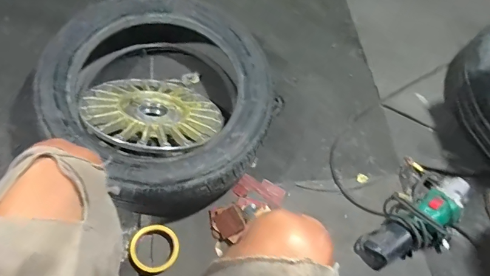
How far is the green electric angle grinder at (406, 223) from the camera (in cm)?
80.5
